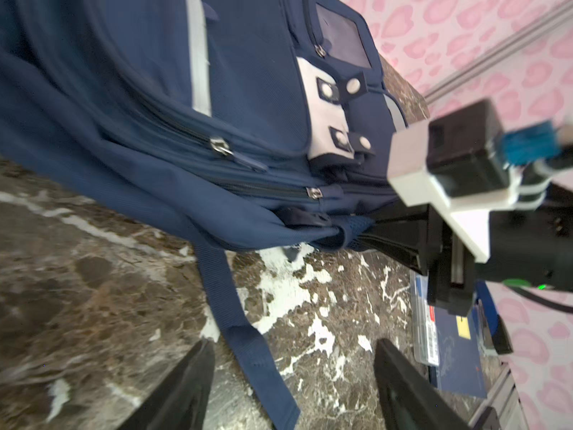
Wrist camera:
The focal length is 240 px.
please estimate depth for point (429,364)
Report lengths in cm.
32.7 cm.
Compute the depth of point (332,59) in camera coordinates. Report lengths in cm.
28.6 cm.
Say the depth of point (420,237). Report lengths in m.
0.174 m.
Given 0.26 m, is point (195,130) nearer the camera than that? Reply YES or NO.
YES.
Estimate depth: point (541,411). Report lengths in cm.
53.5 cm.
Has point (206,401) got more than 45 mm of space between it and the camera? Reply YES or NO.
YES.
